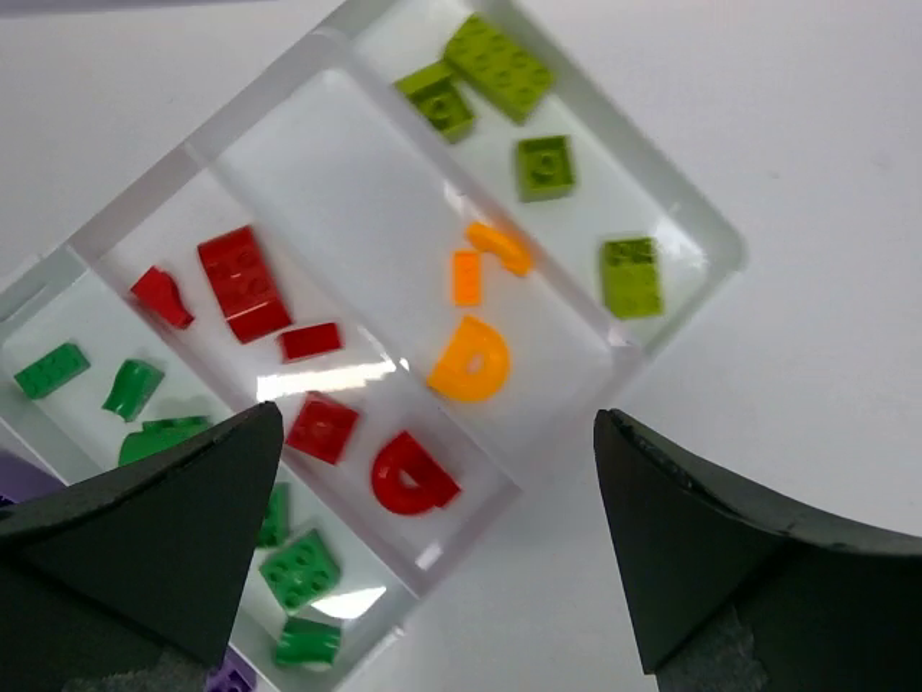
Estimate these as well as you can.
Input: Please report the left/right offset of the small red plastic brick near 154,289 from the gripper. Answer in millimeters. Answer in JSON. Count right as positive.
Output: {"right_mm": -164}
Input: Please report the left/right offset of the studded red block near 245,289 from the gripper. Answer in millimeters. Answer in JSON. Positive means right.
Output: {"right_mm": -114}
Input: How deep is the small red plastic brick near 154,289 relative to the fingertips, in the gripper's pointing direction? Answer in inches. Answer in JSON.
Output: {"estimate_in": 5.5}
